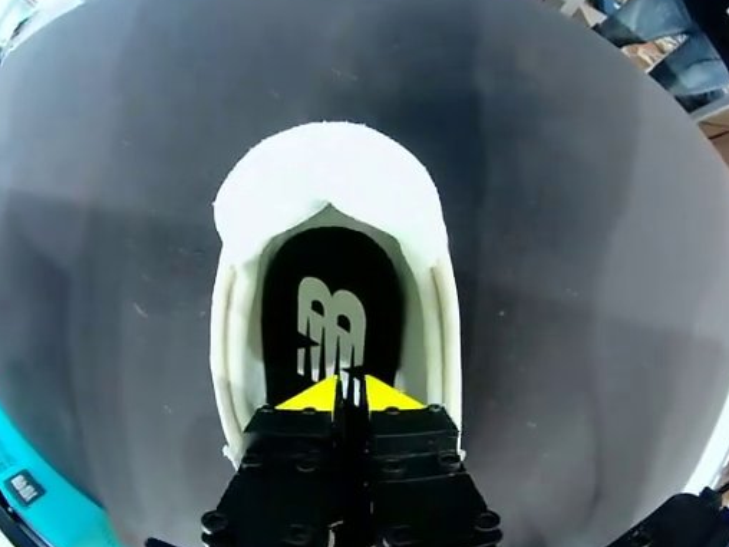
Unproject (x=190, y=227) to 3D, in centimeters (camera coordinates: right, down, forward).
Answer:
(-10.9, -2.8, 16.6)

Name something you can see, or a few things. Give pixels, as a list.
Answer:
- black flat insole [327, 287]
- white low-top fabric shoe [327, 170]

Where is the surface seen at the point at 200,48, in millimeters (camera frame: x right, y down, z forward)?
(-126, -174, 161)

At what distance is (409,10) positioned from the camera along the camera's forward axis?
16.6 centimetres

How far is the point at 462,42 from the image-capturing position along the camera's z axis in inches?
6.61

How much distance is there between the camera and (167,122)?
0.535ft

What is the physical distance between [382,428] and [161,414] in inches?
7.40

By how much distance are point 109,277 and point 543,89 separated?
0.35m

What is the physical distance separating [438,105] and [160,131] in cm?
19.4

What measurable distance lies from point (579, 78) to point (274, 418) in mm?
313

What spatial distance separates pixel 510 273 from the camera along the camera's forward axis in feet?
0.57

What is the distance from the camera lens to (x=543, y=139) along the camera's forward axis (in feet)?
0.56

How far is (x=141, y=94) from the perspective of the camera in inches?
6.32

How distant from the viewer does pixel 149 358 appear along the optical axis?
0.551ft

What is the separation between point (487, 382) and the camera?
0.18 m
